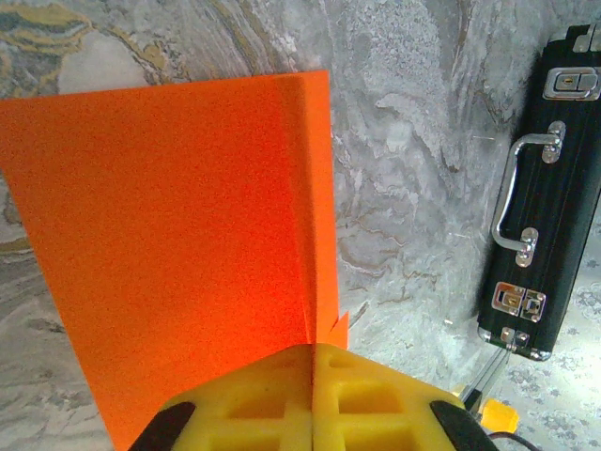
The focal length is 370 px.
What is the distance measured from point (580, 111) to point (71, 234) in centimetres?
37.4

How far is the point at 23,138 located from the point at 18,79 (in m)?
0.011

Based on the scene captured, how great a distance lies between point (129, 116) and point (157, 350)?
6.3cm

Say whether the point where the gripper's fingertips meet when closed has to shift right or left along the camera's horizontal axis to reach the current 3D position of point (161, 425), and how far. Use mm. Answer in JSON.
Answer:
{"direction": "left", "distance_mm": 24}

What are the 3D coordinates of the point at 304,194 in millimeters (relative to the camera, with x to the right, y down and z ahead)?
(0, -11, 125)

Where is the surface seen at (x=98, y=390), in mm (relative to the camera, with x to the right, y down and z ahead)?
(-52, 42, 92)

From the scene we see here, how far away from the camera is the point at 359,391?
0.232 feet

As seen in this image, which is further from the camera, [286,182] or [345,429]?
[286,182]

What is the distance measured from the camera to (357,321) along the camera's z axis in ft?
0.622

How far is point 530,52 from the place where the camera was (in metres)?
0.319

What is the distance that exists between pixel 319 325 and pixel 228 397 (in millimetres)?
95

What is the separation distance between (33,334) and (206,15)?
84 millimetres

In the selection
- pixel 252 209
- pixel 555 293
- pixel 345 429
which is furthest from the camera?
pixel 555 293

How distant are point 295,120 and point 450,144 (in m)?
0.150

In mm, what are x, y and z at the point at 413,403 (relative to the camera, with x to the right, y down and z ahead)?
(18, 30, 62)

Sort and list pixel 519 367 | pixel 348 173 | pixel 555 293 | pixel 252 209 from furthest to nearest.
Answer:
pixel 519 367 → pixel 555 293 → pixel 348 173 → pixel 252 209

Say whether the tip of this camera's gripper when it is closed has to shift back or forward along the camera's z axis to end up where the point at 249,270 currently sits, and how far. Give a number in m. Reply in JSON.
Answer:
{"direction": "forward", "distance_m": 0.026}

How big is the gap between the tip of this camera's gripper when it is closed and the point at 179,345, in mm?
41

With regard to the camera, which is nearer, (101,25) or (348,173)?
(101,25)

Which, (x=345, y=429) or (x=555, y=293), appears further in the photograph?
(x=555, y=293)

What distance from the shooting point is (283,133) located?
0.113 metres

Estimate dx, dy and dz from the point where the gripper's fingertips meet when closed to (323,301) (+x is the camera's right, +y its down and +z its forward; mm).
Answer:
(6, -3, 64)

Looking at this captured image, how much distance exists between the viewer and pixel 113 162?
3.24 inches

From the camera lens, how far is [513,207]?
342 millimetres

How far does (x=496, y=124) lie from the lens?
0.291 metres

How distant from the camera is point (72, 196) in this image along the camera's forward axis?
0.078m

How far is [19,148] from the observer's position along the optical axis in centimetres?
7.0
